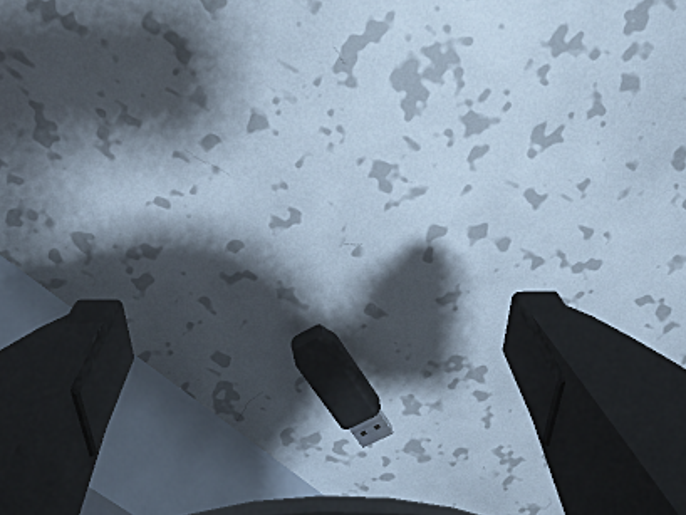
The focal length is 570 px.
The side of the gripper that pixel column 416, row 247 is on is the right.
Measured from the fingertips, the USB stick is 6.6 cm away.
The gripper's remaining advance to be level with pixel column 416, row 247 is 5.3 cm.
